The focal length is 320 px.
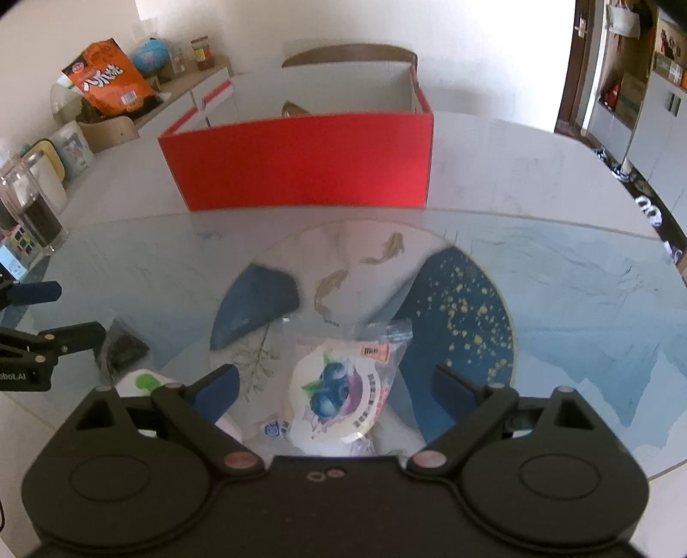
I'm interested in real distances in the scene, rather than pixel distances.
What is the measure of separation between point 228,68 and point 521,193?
3.739ft

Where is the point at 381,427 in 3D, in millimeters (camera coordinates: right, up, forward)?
(29, -87, 195)

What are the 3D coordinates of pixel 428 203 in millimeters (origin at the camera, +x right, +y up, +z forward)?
(98, 97, 322)

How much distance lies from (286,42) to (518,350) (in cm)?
117.7

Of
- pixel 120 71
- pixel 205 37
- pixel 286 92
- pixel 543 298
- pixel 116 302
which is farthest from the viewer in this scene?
pixel 205 37

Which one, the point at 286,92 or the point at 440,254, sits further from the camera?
the point at 286,92

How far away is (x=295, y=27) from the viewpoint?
81.1 cm

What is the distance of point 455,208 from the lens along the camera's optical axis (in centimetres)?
31.6

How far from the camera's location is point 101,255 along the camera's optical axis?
0.33 meters

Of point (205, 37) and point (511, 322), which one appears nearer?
point (511, 322)

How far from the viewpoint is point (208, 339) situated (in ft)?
0.81

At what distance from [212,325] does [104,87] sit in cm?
73.4

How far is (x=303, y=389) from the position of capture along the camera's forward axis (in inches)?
6.47

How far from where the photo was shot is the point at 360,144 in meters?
0.26

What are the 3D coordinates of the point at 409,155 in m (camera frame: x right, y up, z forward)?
(0.066, 0.126, 0.267)

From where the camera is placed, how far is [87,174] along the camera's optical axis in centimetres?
51.8

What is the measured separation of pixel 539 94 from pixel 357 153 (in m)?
1.13

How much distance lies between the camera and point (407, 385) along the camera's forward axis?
0.21 meters

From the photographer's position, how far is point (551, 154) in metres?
0.39

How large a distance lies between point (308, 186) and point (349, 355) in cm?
20.0

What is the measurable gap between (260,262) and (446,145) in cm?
30.6

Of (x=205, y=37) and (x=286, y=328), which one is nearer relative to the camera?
(x=286, y=328)

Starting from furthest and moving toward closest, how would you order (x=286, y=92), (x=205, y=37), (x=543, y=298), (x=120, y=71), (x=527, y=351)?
(x=205, y=37) > (x=120, y=71) > (x=286, y=92) > (x=543, y=298) > (x=527, y=351)
